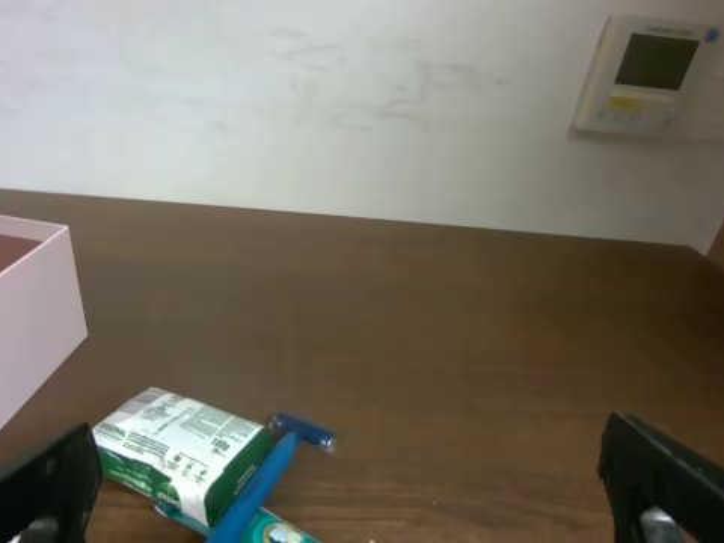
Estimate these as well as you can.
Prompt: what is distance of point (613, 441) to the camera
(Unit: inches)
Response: That's 3.4 in.

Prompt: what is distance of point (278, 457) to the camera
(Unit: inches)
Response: That's 10.4 in.

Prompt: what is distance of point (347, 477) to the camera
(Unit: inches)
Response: That's 11.4 in.

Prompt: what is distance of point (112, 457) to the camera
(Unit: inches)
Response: That's 9.7 in.

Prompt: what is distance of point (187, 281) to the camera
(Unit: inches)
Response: That's 17.7 in.

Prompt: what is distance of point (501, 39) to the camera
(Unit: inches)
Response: That's 21.4 in.

